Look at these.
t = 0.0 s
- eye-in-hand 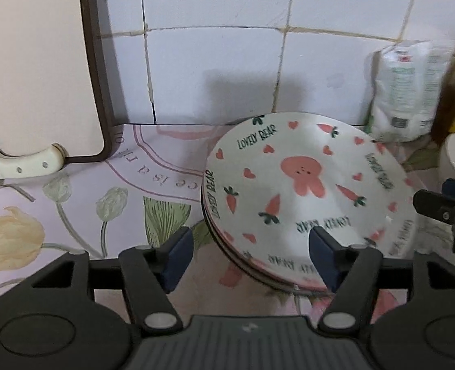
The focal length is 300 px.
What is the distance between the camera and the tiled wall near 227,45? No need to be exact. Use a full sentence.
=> From the viewpoint of this photo, the tiled wall near 227,45 is 12in away.
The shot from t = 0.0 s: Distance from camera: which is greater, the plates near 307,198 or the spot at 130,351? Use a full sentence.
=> Of the plates near 307,198 and the spot at 130,351, the one farther from the camera is the plates near 307,198.
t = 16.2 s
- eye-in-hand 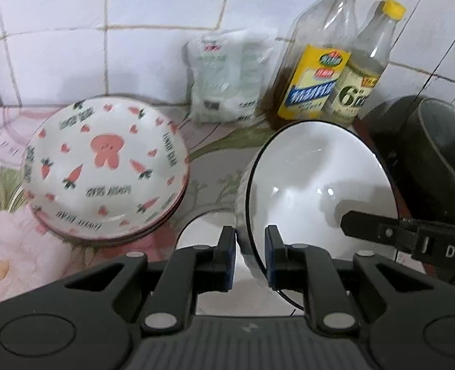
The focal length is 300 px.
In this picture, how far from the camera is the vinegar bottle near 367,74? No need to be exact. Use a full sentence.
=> Measured from the camera, the vinegar bottle near 367,74 is 16in away.
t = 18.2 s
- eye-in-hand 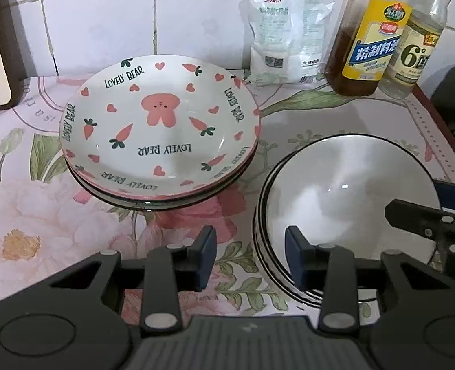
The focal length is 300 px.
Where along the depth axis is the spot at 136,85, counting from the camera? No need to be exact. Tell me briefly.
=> The camera is separated from the spot at 136,85 by 13in.
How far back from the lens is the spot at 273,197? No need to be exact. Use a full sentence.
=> The estimated depth of the spot at 273,197 from the camera is 8in.
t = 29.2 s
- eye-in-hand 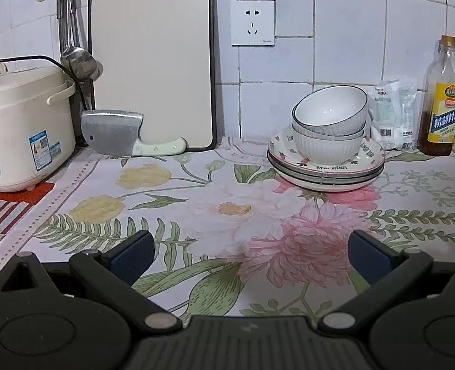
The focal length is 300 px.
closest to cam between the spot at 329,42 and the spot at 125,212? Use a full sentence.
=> Between the spot at 329,42 and the spot at 125,212, the one that comes first in depth is the spot at 125,212.
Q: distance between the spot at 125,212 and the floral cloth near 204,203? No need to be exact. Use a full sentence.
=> The 3D distance between the spot at 125,212 and the floral cloth near 204,203 comes to 5in.
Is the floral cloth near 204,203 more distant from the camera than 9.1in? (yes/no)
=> Yes
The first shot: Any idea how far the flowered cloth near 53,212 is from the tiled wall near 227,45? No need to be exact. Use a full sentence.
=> From the flowered cloth near 53,212 to the tiled wall near 227,45 it is 10in.
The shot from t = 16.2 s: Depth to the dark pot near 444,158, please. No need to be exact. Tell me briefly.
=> The camera depth at the dark pot near 444,158 is 16in.
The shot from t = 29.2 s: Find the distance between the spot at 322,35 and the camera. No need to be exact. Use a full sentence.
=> Looking through the camera, the spot at 322,35 is about 21in away.
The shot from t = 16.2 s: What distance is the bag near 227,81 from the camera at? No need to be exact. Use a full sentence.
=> The distance between the camera and the bag near 227,81 comes out to 16in.
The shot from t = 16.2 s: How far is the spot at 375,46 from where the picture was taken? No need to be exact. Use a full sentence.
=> The distance between the camera and the spot at 375,46 comes out to 15in.
